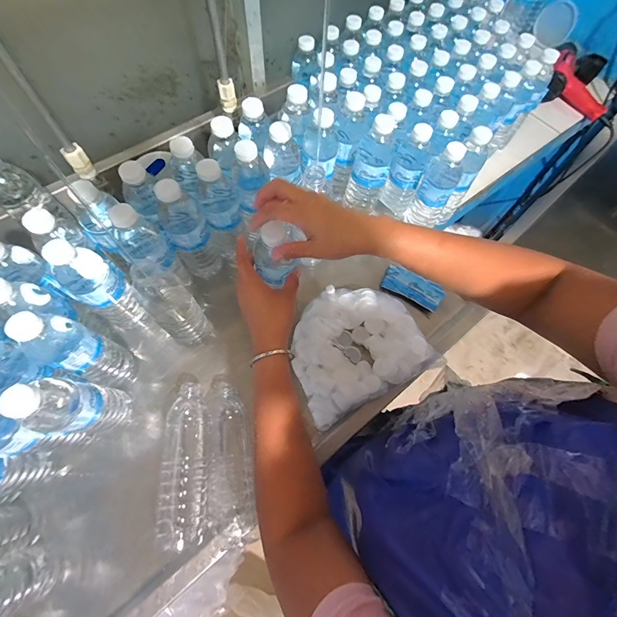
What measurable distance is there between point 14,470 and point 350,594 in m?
0.43

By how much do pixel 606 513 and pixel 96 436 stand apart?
0.56 meters

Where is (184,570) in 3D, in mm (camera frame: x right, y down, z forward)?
(-166, 351, 435)

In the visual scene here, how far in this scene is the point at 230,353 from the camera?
560mm

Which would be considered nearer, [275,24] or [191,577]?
[191,577]

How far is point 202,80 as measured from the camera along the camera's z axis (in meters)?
0.64

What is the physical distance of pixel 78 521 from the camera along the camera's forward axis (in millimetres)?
457

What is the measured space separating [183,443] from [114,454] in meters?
0.11

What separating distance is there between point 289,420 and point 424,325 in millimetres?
334

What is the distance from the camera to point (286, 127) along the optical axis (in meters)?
0.47

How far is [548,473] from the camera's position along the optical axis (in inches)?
7.45

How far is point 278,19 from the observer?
2.001 feet

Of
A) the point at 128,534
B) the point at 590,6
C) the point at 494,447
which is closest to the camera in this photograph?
the point at 494,447

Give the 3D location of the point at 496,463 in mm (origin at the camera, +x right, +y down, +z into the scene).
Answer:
(128, 105, 222)

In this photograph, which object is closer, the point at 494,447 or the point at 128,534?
the point at 494,447

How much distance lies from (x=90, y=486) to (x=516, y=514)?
21.45 inches

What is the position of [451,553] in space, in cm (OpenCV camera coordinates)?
(9.3, 15.9, 21.2)

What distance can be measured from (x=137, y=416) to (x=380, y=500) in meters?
0.40

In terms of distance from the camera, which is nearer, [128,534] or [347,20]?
[128,534]

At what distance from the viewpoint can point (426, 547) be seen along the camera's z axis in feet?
0.73

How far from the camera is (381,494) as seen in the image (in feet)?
0.95

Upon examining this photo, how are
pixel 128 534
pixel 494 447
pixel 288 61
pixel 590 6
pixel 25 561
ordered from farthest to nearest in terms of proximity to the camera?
pixel 590 6 → pixel 288 61 → pixel 128 534 → pixel 25 561 → pixel 494 447

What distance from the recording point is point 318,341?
515 millimetres
